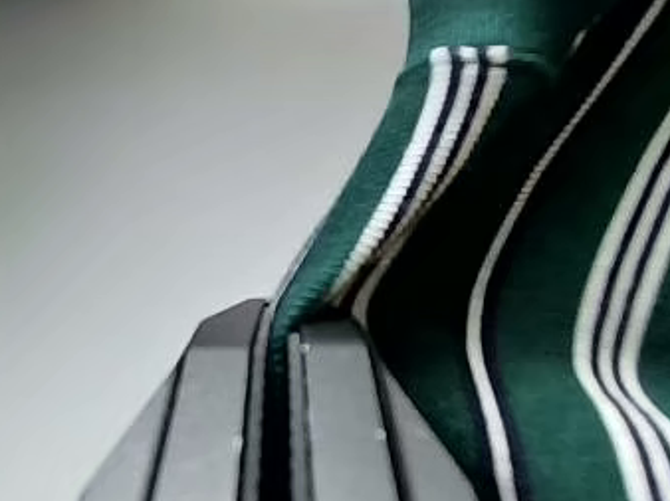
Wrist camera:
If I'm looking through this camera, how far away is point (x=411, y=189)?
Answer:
8.3 cm.
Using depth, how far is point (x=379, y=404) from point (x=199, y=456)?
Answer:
2.0 cm.
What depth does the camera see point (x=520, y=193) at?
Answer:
10.4 cm.
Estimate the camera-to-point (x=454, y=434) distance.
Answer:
8.8 cm.
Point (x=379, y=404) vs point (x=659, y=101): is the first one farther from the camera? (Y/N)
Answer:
N.
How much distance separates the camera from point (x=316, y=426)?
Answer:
6.4 cm.
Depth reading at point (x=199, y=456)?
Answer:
6.1 cm.
